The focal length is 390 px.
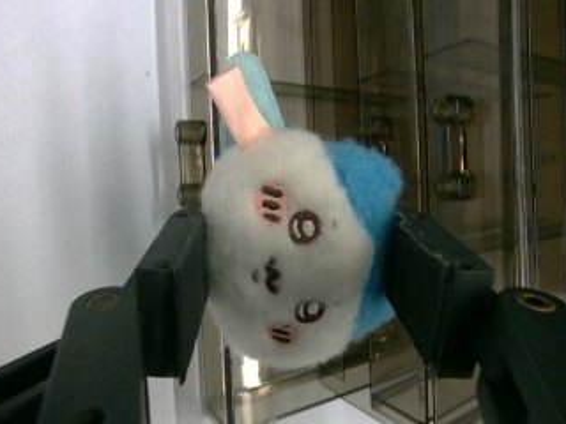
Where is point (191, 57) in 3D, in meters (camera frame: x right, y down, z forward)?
(-0.040, -0.067, 0.165)

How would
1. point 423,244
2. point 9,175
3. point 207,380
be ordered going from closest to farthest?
point 423,244 < point 9,175 < point 207,380

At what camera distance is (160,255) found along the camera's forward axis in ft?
0.220

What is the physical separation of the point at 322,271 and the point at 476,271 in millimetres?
27

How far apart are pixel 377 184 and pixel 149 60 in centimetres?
12.2

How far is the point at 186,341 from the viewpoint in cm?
6.9

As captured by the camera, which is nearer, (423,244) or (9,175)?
(423,244)

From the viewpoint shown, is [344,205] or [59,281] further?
[59,281]

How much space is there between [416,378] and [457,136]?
0.096 m

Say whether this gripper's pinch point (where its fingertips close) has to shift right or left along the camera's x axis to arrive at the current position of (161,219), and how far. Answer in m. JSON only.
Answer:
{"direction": "left", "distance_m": 0.056}

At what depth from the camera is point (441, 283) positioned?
0.224 feet

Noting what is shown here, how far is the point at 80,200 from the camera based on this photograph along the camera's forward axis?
5.75 inches

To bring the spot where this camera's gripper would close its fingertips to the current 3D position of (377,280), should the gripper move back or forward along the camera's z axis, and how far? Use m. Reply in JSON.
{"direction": "back", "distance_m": 0.028}

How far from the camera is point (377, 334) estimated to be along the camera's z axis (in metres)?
0.175

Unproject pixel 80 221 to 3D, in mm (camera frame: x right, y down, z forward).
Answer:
(-79, 4, 146)

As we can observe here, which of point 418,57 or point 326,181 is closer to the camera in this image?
point 326,181

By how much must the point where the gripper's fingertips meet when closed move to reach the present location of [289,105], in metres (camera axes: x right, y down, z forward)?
(0.000, -0.060, 0.082)

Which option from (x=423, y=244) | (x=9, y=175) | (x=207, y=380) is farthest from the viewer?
(x=207, y=380)

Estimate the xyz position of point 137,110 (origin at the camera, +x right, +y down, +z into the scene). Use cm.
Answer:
(-6.1, -4.2, 15.7)

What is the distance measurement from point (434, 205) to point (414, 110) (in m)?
0.038

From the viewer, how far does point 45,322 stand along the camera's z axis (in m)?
0.140

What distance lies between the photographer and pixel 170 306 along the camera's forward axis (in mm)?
63

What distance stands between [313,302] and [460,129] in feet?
0.292

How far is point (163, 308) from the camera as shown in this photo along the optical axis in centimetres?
6.3

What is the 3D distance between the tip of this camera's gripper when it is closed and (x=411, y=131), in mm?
71

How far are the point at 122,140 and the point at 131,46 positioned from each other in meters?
0.039

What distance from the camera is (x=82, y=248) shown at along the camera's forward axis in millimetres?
147
